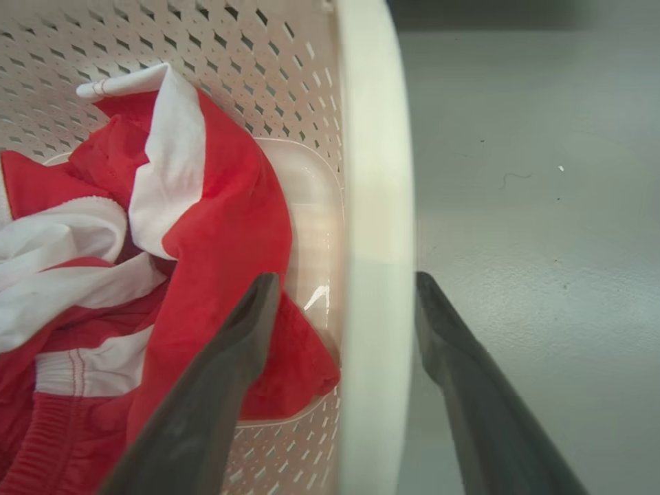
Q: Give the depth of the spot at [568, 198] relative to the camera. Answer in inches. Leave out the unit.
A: 7
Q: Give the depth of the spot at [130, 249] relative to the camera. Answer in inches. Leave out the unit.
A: 7
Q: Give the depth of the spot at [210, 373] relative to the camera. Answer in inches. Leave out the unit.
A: 3
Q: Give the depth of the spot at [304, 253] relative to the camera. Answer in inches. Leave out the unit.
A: 8
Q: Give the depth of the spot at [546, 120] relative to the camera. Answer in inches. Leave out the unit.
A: 8
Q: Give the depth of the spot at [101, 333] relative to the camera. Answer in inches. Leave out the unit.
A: 6
